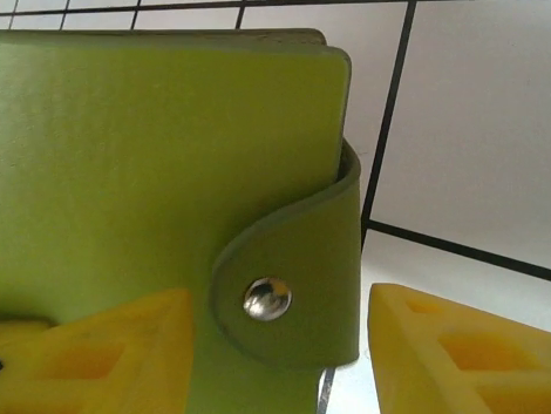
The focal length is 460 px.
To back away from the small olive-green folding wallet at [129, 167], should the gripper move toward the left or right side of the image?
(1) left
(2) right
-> (2) right
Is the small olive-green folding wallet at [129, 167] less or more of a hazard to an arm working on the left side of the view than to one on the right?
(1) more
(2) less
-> (1) more
